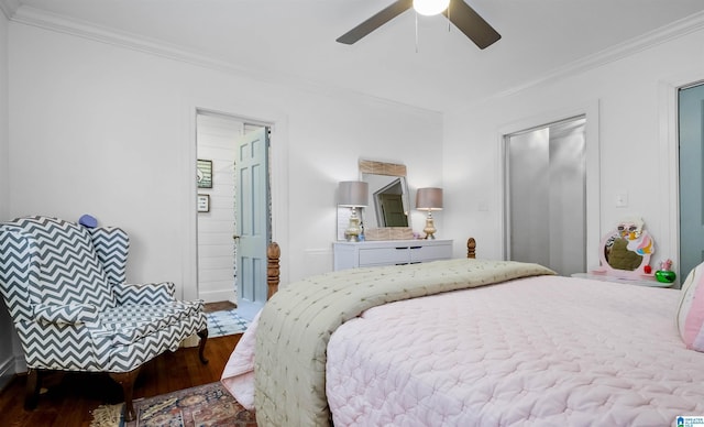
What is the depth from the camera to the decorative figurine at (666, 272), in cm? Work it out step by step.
Opposite edges: (667, 259), (666, 283)
Actual span across the view ~ 17.2 cm
Span in the image = sqrt((667 - 666)**2 + (283 - 259)**2) = 24 px
Focal length ~ 370 px
Depth = focal length * actual span / span in the image = 370 * 17.2 / 24 = 265.2 cm
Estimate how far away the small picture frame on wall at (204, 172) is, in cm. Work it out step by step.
Opposite edges: (204, 159), (204, 188)
Actual span across the view ~ 37.8 cm
Span in the image = 188 - 159 = 29 px
Depth = focal length * actual span / span in the image = 370 * 37.8 / 29 = 482.3 cm
